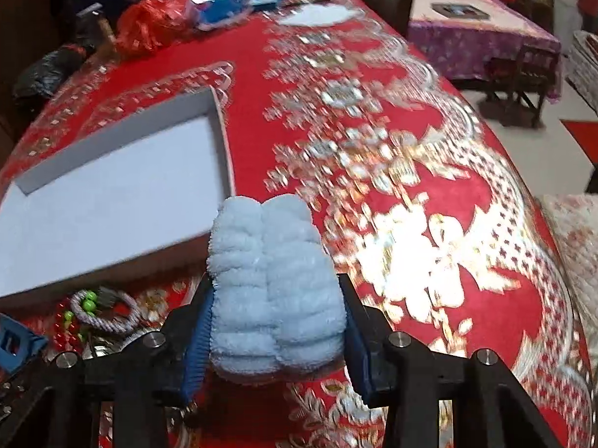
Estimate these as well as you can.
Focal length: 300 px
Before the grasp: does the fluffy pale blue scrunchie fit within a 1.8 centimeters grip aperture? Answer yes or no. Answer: no
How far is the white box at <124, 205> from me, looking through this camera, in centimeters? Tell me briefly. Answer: It's about 28.2 centimeters away.
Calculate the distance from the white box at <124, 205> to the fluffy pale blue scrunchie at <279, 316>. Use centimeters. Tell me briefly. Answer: Estimated: 24.2 centimeters.
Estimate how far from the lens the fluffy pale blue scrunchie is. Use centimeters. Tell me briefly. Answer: 9.5 centimeters.
